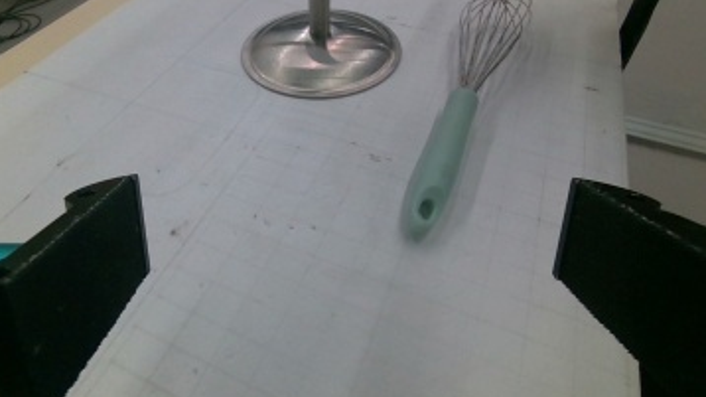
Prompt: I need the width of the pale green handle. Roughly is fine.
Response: 3 cm

